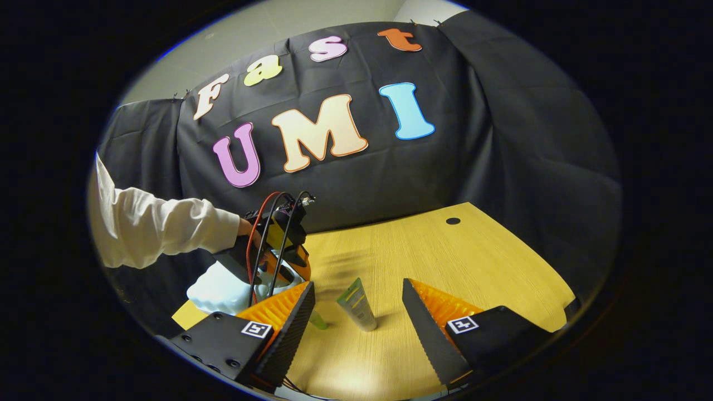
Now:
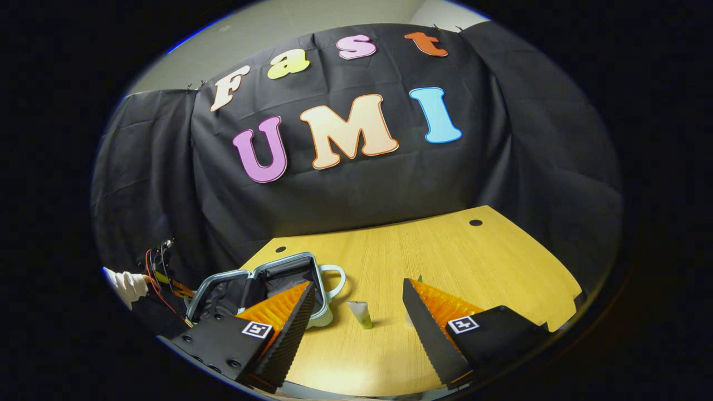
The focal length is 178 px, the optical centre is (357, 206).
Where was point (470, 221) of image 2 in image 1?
[447, 220]
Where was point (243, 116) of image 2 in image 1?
[222, 124]
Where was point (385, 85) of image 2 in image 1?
[355, 84]
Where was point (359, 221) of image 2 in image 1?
[332, 222]
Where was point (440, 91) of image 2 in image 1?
[411, 86]
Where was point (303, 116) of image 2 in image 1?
[274, 120]
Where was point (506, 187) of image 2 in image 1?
[489, 182]
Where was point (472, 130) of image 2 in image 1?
[447, 123]
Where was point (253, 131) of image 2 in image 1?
[229, 138]
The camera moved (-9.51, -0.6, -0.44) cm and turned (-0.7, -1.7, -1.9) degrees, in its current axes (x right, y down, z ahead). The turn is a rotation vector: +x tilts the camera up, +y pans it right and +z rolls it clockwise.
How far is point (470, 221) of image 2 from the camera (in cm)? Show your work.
Same point in image 1: (447, 220)
Lens distortion: too large to triangulate
Depth ≈ 61.5 cm
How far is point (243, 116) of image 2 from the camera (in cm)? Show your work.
Same point in image 1: (222, 124)
Lens distortion: too large to triangulate
Depth ≈ 61.1 cm
